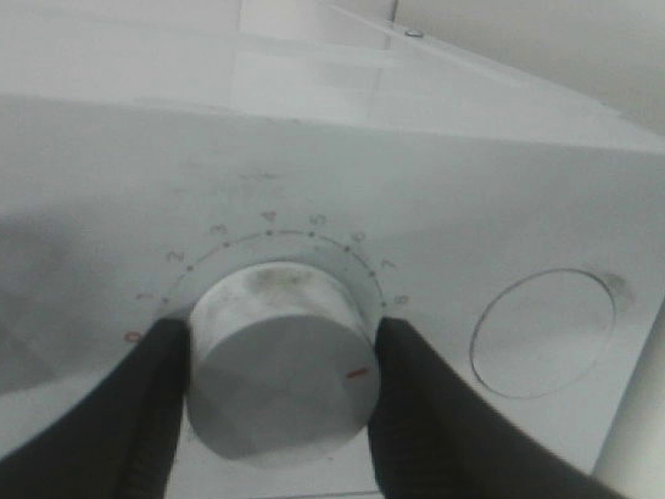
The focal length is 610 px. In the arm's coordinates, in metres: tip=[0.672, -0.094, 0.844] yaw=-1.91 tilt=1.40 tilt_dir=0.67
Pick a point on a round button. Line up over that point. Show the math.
Round button: pixel (545, 332)
Where the gripper would land: (489, 367)
Gap right in the picture: about 0.003 m
Gap up in the picture: about 0.007 m
Picture right, in the arm's axes = (cos(yaw), sin(yaw)) = (cos(-1.91), sin(-1.91)) = (-0.333, -0.943)
Picture up, in the arm's axes = (-sin(yaw), cos(yaw)) = (0.943, -0.333)
Move = gap right * picture right + gap up * picture up = 0.003 * (-0.333, -0.943) + 0.007 * (0.943, -0.333) = (0.006, -0.005) m
New position = tip + move = (0.672, -0.094) + (0.006, -0.005) = (0.678, -0.099) m
Length of the move = sqrt(0.006^2 + (-0.005)^2) = 0.008 m
Lined up already (within 0.02 m)? 0.008 < 0.02, so yes
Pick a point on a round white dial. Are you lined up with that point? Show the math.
Round white dial: pixel (278, 374)
Where the gripper would land: (489, 367)
Gap right in the picture: about 0.017 m (as if seen from straight overhead; perspective puts the point's pixel left of the landing spot)
Gap up in the picture: about 0.001 m
Picture right, in the arm's axes = (cos(yaw), sin(yaw)) = (cos(-1.91), sin(-1.91)) = (-0.333, -0.943)
Picture up, in the arm's axes = (-sin(yaw), cos(yaw)) = (0.943, -0.333)
Move = gap right * picture right + gap up * picture up = 0.017 * (-0.333, -0.943) + 0.001 * (0.943, -0.333) = (-0.005, -0.016) m
New position = tip + move = (0.672, -0.094) + (-0.005, -0.016) = (0.667, -0.110) m
Length of the move = sqrt((-0.005)^2 + (-0.016)^2) = 0.017 m
Lined up (within 0.02 m)? 0.017 < 0.02, so yes
